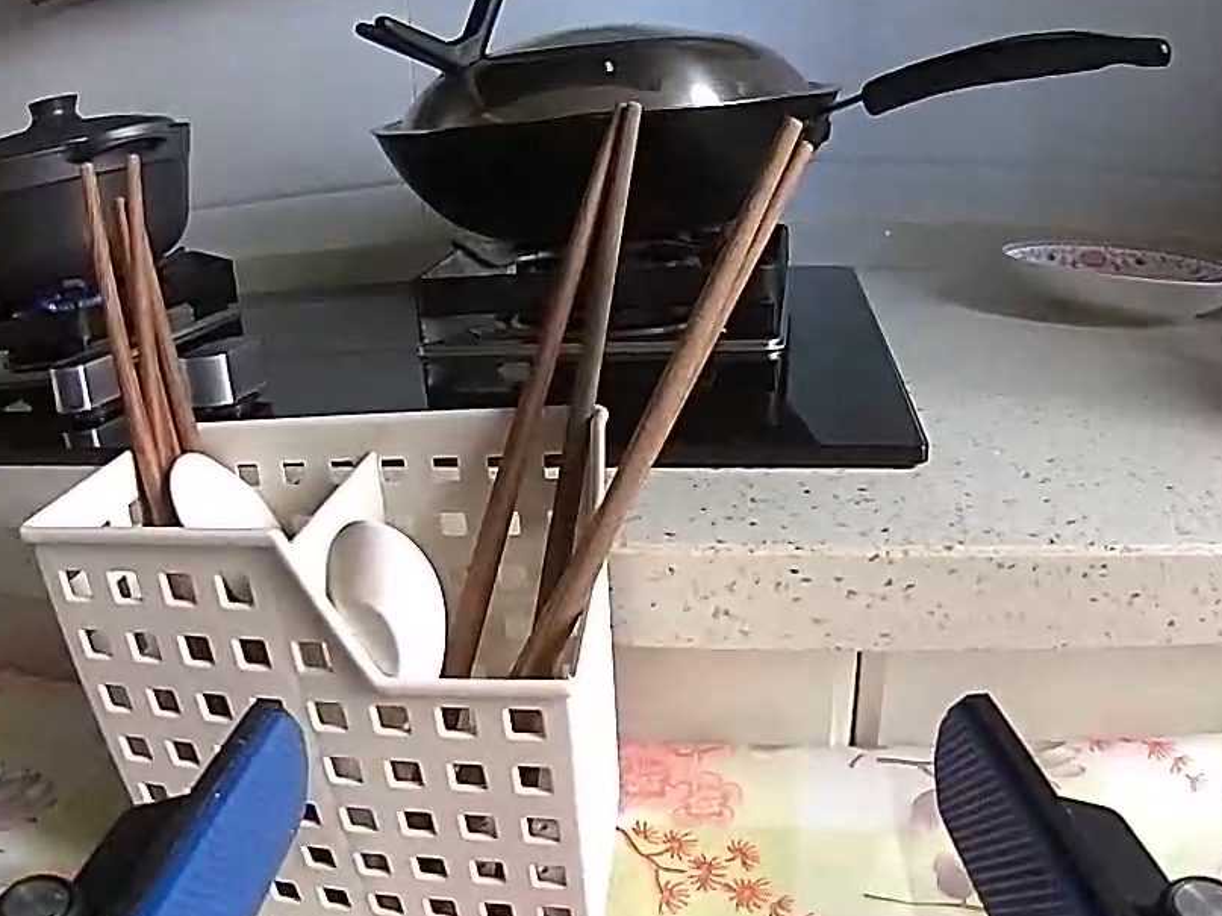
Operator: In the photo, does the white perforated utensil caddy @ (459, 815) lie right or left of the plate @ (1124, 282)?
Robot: left
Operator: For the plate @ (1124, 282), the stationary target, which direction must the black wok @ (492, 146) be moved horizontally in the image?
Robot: right
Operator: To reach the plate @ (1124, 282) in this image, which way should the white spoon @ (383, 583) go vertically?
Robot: up
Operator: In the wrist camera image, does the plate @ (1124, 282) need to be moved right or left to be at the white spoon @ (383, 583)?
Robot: left
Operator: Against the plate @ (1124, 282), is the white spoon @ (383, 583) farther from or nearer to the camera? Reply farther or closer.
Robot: closer
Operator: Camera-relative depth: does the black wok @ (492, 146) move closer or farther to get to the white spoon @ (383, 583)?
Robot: closer
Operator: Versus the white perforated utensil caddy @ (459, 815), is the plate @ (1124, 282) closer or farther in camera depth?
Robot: farther
